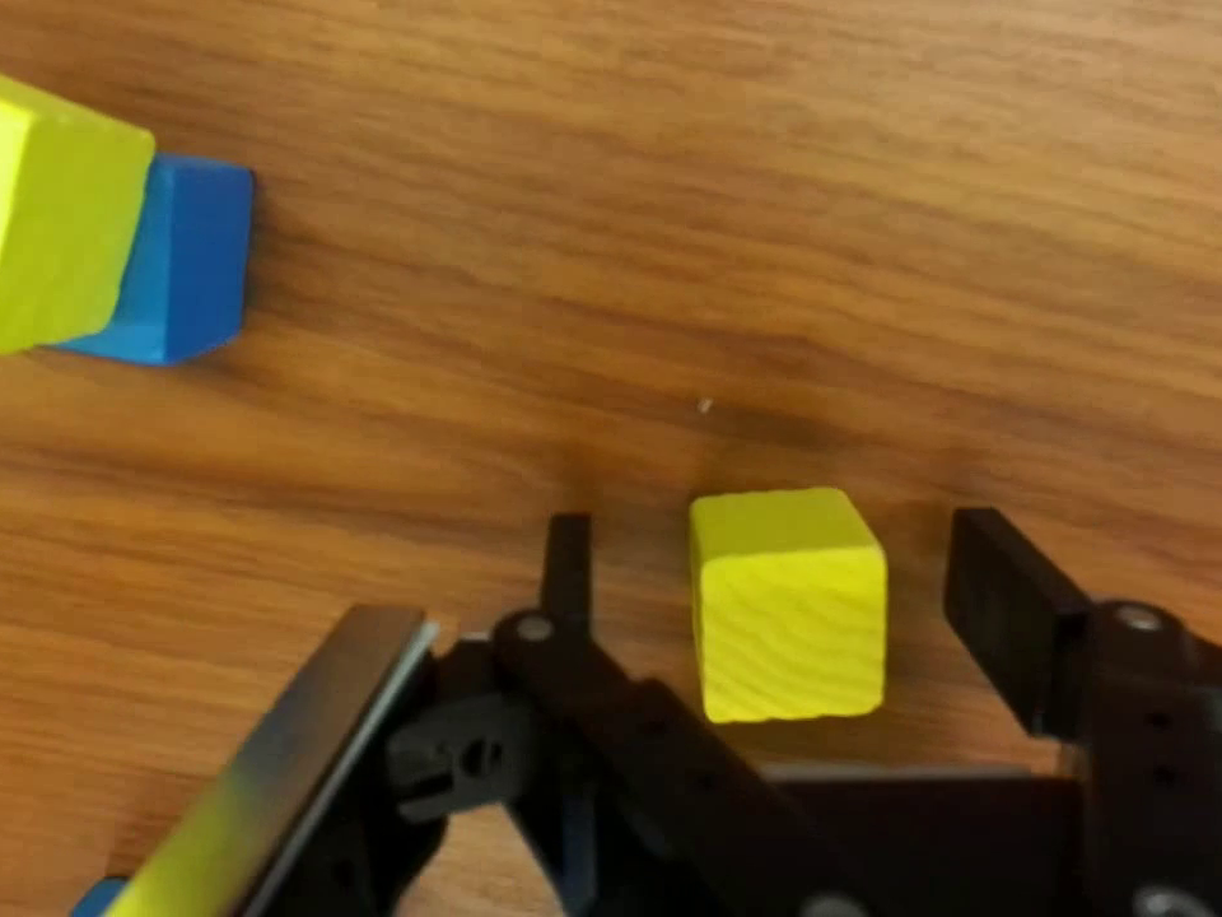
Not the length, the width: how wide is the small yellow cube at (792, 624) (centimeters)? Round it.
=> 3cm, roughly.
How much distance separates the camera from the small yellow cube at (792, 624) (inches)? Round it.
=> Estimated at 6in.
